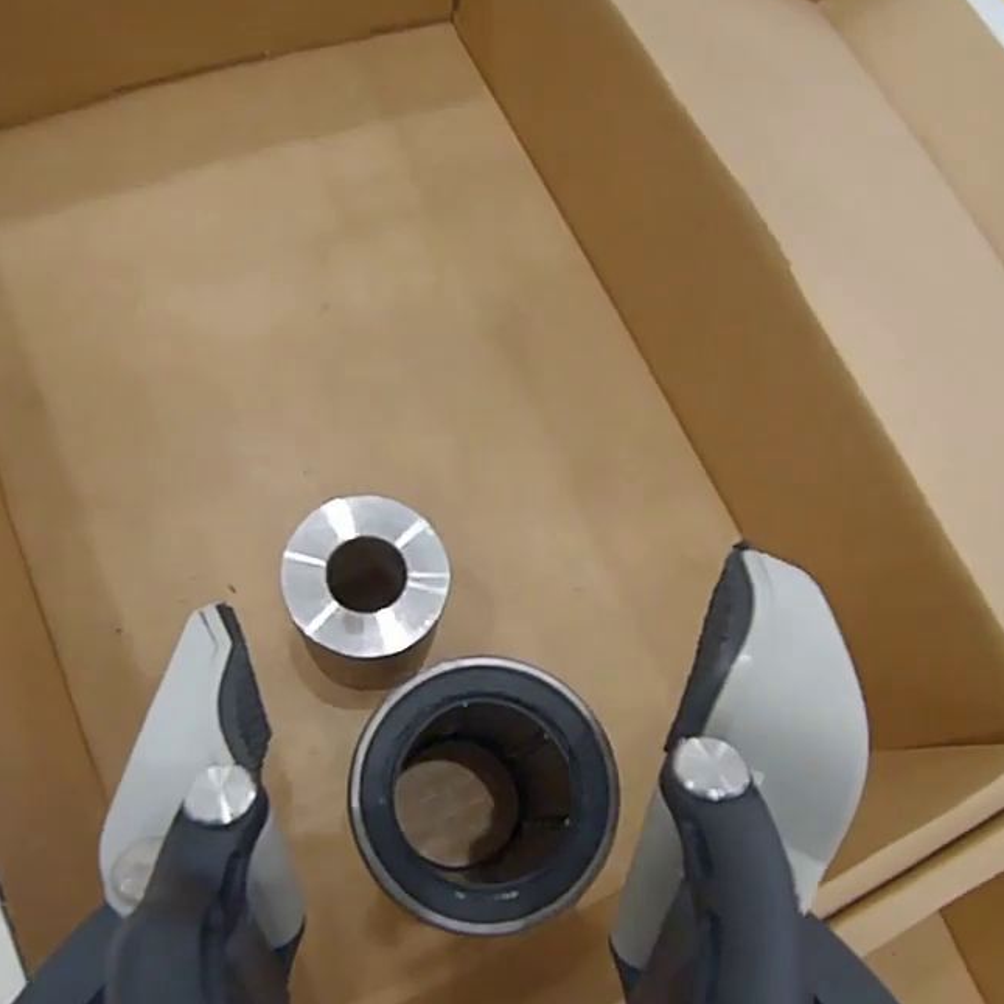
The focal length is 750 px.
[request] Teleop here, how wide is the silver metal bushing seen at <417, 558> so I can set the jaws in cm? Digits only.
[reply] 3.8
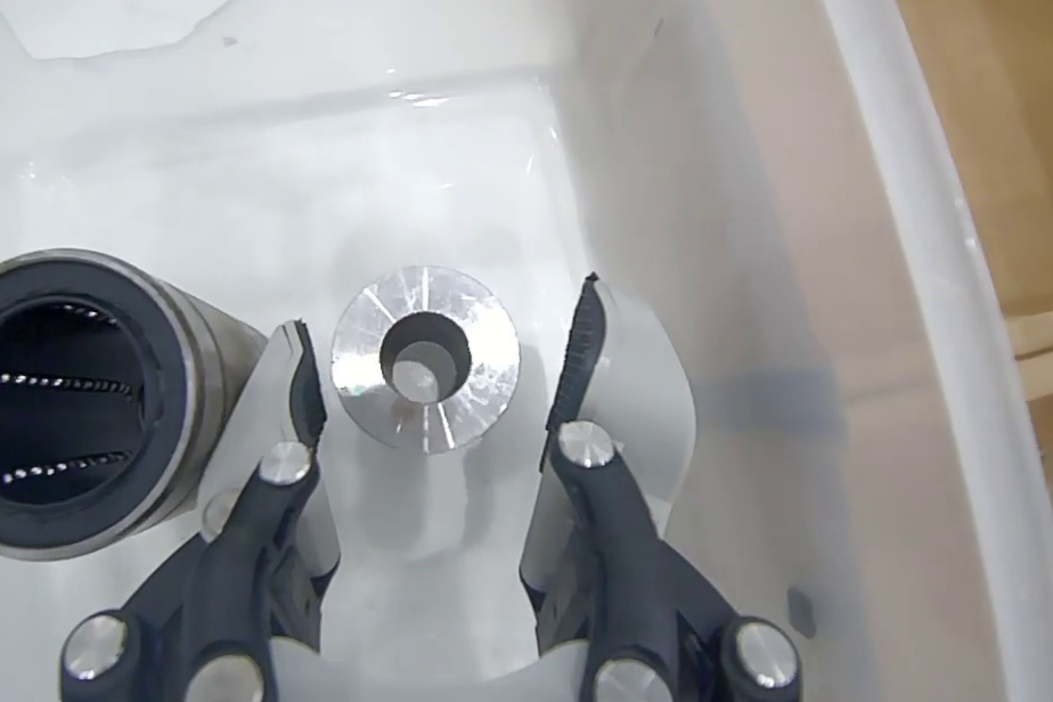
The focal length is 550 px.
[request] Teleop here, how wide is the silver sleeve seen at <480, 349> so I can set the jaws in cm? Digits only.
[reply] 3.8
